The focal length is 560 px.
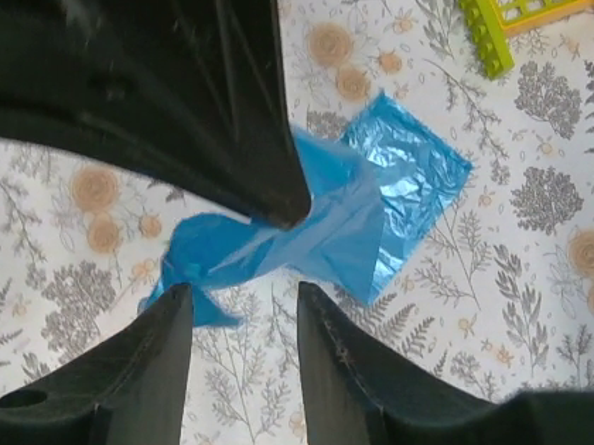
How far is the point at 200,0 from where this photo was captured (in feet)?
0.404

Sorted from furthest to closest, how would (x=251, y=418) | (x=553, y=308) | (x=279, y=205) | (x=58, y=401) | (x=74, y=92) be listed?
(x=553, y=308) → (x=251, y=418) → (x=279, y=205) → (x=74, y=92) → (x=58, y=401)

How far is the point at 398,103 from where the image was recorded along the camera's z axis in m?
0.492

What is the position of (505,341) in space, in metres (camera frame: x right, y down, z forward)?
(0.174, 0.100, 0.481)

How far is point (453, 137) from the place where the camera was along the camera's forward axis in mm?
495

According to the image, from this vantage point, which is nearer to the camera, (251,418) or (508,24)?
(251,418)

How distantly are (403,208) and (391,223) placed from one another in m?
0.017

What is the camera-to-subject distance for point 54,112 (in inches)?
4.16

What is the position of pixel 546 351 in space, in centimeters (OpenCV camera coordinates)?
(20.9, 10.8, 48.4)

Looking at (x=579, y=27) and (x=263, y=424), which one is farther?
(x=579, y=27)

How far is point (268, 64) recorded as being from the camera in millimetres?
147

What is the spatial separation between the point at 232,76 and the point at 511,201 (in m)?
0.415

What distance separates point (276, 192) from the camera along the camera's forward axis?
0.148m

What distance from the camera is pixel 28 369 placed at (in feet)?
1.428

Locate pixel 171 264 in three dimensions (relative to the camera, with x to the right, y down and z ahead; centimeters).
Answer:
(-3.6, 1.2, 15.7)

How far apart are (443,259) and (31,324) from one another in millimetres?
348

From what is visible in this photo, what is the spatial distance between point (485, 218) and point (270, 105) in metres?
0.380

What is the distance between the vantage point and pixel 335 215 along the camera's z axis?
0.199 meters

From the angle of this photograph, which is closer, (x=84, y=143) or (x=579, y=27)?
(x=84, y=143)

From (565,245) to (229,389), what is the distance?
311mm

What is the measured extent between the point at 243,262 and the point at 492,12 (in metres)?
0.399

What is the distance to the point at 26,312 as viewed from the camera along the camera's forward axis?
0.440 metres

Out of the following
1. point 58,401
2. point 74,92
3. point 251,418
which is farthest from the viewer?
point 251,418
